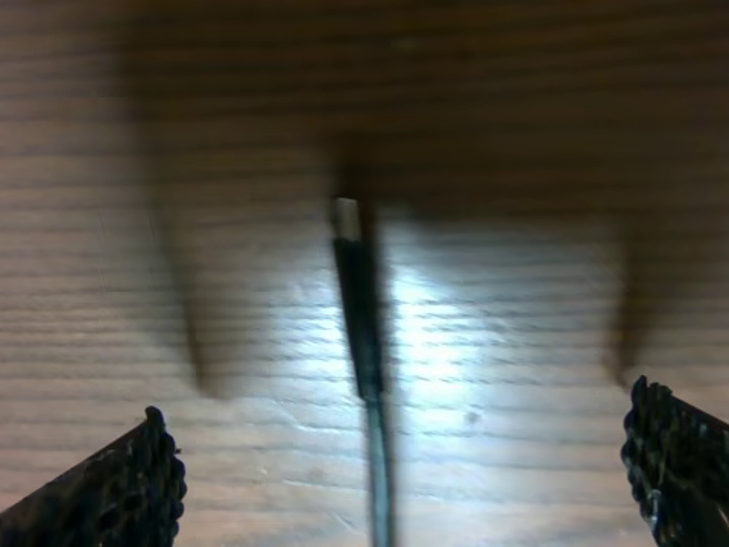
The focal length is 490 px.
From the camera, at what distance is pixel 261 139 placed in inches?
3.39

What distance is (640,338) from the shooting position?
98 millimetres

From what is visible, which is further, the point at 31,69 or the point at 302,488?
the point at 302,488

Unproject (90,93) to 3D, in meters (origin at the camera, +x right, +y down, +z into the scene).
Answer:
(-0.046, -0.031, 0.085)

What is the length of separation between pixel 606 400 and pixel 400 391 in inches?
1.78

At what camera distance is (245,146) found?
87mm

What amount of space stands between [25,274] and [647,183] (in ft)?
0.396

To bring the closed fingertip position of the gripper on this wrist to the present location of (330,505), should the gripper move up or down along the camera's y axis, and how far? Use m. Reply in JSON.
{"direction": "down", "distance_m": 0.025}

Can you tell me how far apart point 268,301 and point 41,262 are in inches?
1.80

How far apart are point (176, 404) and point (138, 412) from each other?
10mm

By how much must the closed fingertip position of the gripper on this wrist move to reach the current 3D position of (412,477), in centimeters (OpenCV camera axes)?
(0.8, 1.6, 2.5)

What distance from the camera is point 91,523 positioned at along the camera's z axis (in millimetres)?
74

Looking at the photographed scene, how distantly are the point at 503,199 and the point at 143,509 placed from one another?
0.275 feet

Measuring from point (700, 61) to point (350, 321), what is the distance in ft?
0.248

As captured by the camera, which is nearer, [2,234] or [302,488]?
[2,234]

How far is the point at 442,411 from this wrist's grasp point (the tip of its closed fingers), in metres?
0.021

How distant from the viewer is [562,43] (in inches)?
2.96

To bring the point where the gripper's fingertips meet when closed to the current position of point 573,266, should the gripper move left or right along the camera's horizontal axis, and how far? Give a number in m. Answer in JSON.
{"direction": "right", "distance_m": 0.036}

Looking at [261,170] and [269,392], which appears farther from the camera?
[269,392]

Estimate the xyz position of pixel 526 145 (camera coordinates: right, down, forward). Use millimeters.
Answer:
(28, -22, 83)

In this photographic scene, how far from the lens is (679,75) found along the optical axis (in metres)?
0.076

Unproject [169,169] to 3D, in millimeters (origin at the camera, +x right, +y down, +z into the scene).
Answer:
(-35, -19, 90)

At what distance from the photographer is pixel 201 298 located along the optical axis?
0.334 ft

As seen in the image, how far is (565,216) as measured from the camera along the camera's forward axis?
0.088 metres

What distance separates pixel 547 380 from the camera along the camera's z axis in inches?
4.10
